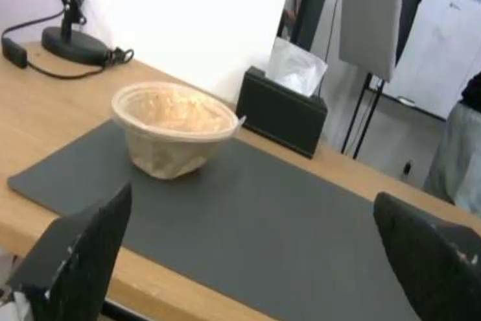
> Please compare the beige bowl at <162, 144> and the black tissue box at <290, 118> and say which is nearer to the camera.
beige bowl
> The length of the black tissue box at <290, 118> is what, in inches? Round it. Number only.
8
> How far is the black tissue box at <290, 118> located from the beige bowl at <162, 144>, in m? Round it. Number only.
0.40
